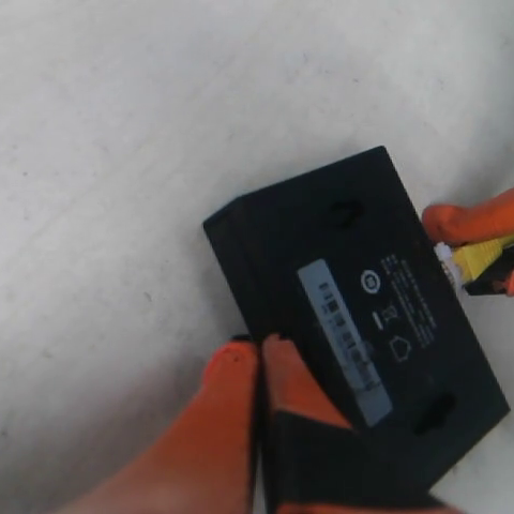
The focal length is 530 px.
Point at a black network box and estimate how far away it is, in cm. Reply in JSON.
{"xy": [331, 267], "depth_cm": 11.3}
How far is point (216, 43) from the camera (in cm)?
14.1
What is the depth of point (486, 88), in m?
0.204
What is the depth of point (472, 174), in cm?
18.8
